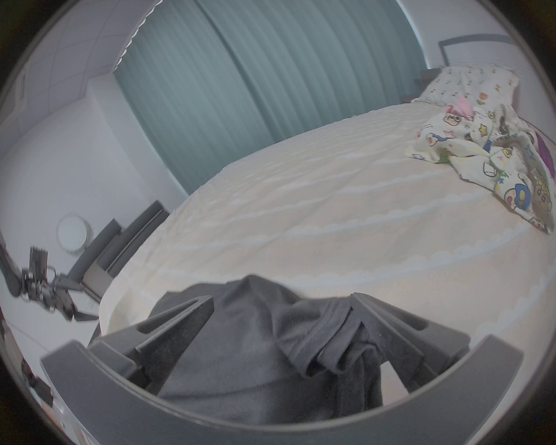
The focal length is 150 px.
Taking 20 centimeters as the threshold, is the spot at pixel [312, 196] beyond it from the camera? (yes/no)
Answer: Yes.
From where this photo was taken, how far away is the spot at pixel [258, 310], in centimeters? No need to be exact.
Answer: Around 13 centimeters.
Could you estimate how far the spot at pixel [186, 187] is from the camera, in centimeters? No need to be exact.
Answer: Around 212 centimeters.
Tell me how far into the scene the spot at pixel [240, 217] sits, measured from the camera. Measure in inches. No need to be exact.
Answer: Around 13 inches.
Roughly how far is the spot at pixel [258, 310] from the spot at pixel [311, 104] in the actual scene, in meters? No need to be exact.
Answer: Around 1.51 meters.
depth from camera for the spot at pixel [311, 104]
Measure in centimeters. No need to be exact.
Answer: Around 109 centimeters.
